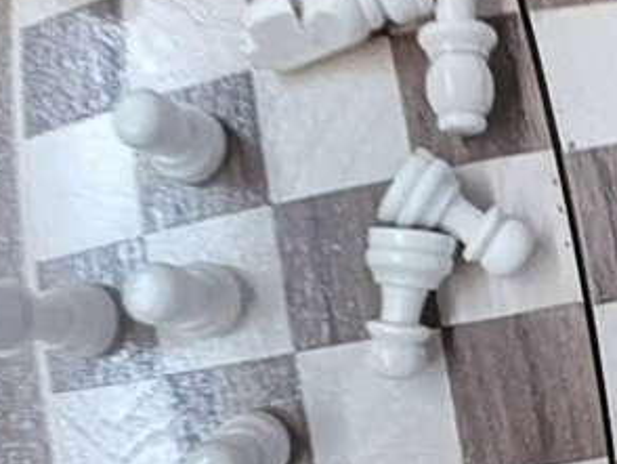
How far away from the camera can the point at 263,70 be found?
0.151 metres

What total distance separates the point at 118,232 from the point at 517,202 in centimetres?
8.5

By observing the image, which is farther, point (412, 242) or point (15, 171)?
point (15, 171)

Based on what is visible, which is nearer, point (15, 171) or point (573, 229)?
point (573, 229)

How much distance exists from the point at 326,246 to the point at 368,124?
0.026 meters

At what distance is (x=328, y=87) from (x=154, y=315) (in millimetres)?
60

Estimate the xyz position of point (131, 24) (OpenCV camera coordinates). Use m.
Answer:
(-0.042, -0.050, 0.162)

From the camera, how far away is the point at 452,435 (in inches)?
5.17

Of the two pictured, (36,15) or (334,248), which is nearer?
(334,248)

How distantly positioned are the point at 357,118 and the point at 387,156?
0.40 inches

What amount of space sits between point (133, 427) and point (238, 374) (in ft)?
0.090

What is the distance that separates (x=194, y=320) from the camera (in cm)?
13.3

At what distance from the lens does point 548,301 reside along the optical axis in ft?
0.428

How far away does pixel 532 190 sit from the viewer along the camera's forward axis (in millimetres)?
134

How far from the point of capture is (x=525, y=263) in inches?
5.22

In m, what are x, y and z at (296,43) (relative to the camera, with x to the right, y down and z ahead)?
(-0.003, -0.038, 0.139)

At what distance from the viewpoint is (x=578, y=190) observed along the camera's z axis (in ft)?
0.432

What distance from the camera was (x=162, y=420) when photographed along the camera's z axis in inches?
5.77

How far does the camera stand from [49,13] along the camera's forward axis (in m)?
0.169

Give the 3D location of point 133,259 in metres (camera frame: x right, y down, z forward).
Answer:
(-0.038, 0.005, 0.153)
